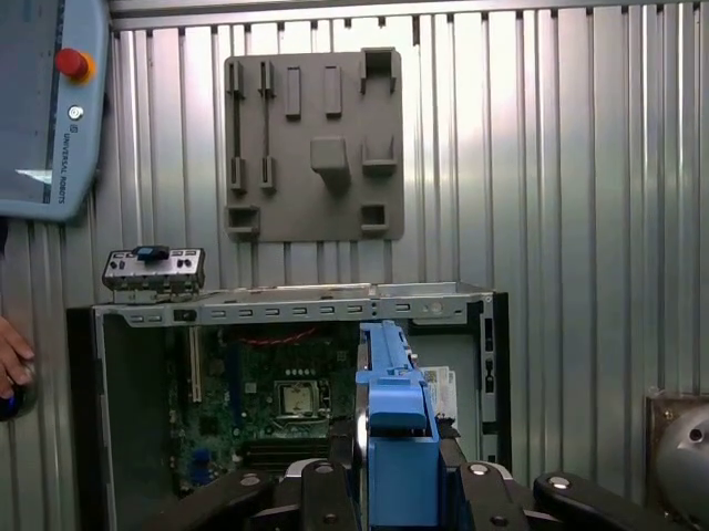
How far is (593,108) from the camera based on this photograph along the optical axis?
0.503m

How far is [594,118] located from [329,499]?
0.544 meters

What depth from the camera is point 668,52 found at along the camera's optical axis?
1.635ft

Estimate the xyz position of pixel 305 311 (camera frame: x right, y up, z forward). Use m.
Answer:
(-0.039, -0.032, 0.349)

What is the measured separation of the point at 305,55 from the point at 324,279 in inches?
10.29

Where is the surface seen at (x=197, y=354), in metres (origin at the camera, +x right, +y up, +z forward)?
(-0.180, -0.096, 0.502)

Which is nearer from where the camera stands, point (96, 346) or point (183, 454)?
point (96, 346)

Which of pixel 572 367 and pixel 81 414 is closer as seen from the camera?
pixel 81 414

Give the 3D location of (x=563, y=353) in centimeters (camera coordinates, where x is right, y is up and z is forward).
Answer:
(24.6, -9.7, 51.2)

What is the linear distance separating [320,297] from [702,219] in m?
0.457

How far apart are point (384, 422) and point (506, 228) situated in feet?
1.392

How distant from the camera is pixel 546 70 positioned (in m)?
0.503

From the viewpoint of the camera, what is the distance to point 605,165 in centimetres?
50.3

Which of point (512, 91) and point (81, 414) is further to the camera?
point (512, 91)

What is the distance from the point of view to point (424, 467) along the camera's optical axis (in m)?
0.128

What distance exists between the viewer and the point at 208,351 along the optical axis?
0.507 m

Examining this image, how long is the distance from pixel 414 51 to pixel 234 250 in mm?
317

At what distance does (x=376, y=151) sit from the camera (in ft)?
1.658

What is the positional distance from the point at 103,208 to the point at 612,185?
60.5 cm

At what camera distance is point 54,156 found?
492 millimetres

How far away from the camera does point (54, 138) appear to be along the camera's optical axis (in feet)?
1.612
